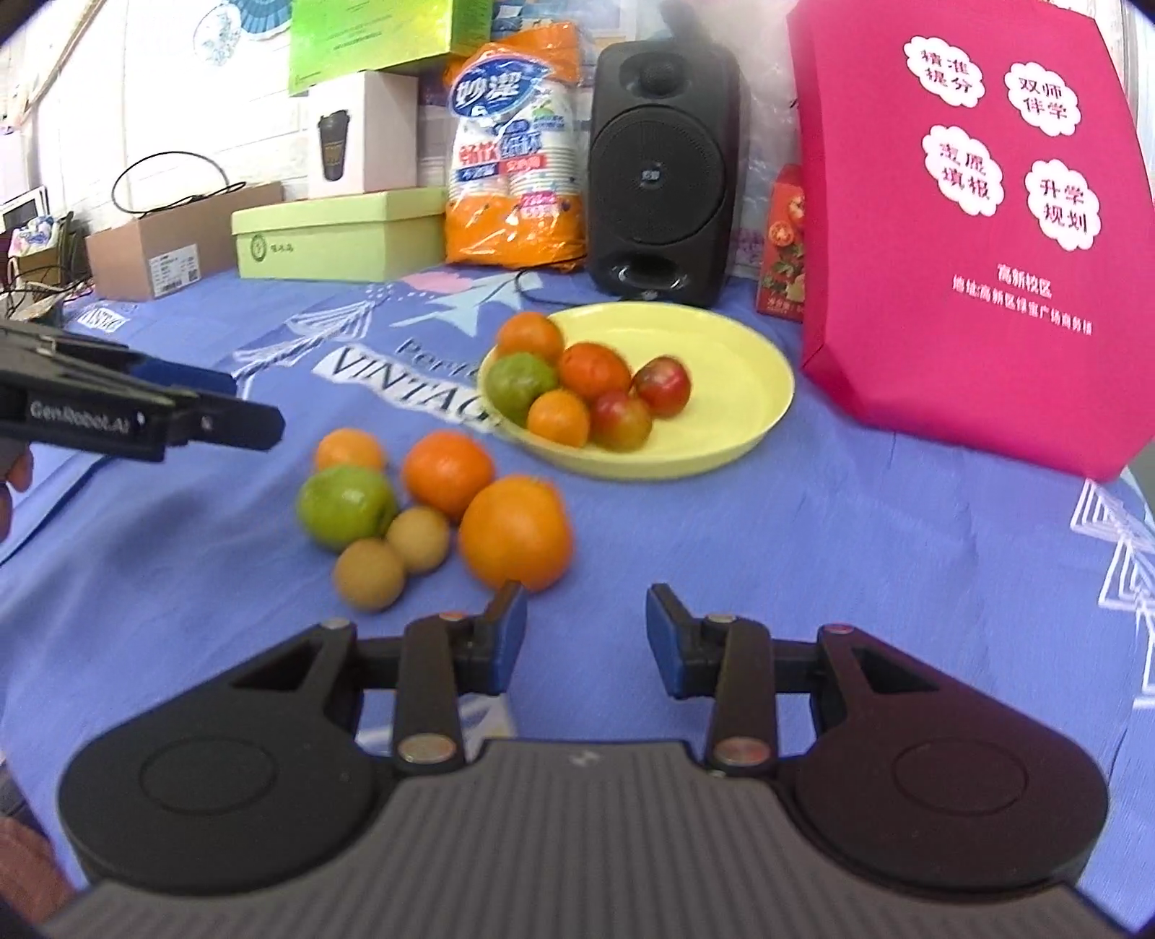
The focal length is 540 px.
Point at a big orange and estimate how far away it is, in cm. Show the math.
Pixel: (517, 531)
Edges: (458, 529), (573, 535)
Size in pixels = √((573 − 458)² + (535 − 529)²) = 115 px
Real size ≈ 4.1 cm
Depth = focal length × real size / size in pixels = 540 × 4.1 / 115 = 19.3 cm
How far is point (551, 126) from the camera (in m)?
0.448
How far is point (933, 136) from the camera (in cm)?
25.6
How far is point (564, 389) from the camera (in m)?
0.285
